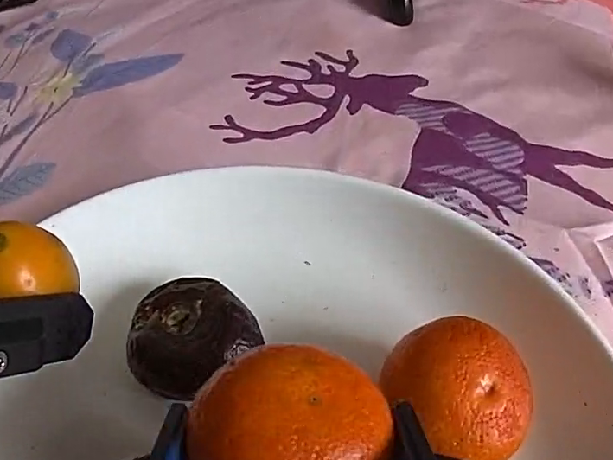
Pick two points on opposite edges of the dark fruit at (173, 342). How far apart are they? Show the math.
Actual size ≈ 4.2 cm
Endpoints: (132, 374), (235, 296)
Size in the image = √((235 − 132)² + (374 − 296)²) = 129 px
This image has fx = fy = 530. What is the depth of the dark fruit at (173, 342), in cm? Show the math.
Depth = focal length × actual size / size in the image = 530 × 4.2 / 129 = 17.3 cm
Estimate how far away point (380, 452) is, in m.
0.101
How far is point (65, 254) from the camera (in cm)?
13.7
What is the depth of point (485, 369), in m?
0.131
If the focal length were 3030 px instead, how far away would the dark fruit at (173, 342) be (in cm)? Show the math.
Depth = focal length × actual size / size in the image = 3030 × 4.2 / 129 = 98.7 cm
